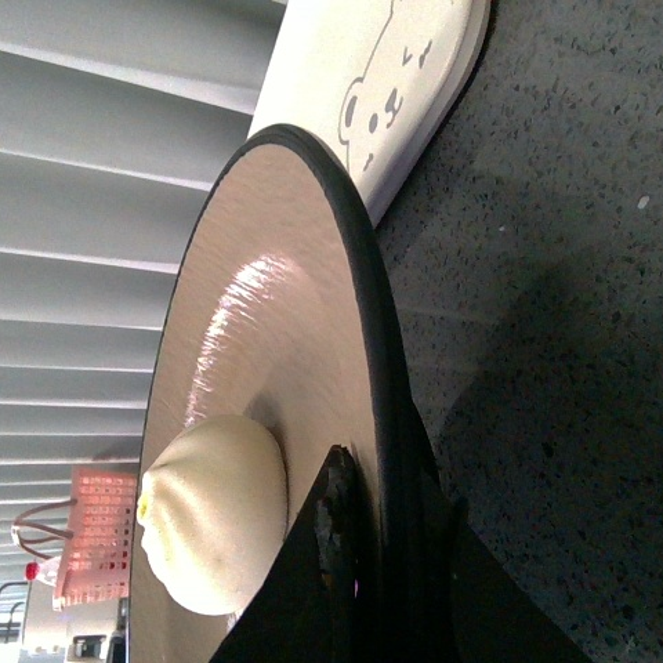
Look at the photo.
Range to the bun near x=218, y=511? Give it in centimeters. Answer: 15 cm
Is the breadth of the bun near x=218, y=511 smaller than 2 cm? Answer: Nope
